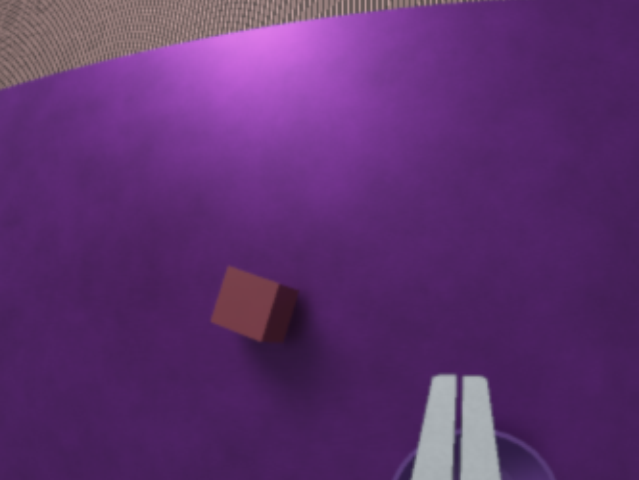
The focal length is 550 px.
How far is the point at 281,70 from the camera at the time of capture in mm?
455

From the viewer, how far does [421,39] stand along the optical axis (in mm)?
423

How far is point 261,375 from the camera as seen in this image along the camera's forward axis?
0.406m

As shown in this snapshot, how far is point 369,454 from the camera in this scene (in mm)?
372

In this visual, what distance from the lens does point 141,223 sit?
1.526ft

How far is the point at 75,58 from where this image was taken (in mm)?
1850

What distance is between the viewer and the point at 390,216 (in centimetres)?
40.1

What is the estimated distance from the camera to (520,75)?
1.287ft

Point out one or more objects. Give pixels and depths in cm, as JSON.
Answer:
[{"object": "cube", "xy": [254, 306], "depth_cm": 37.4}]
